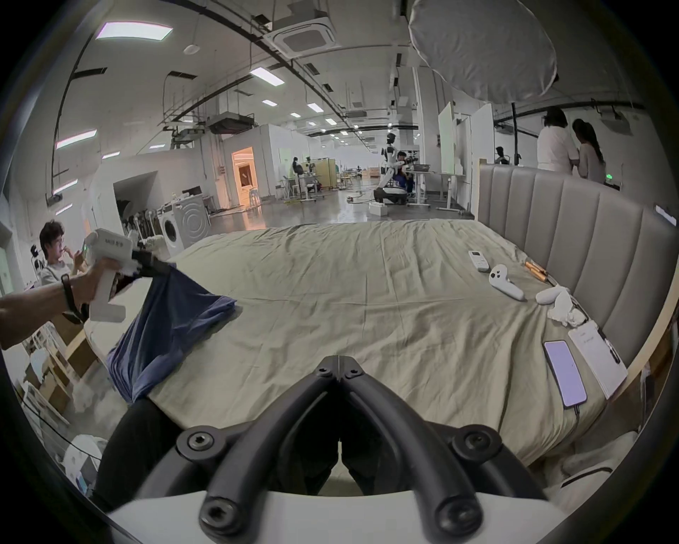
sensor-to-surface at x=201, y=247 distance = 3.6 feet.
viewer distance to the surface at x=259, y=160 = 20.8 feet.
depth of the surface at x=327, y=166 = 21.6 feet.
camera-to-surface at x=449, y=201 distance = 11.0 feet.
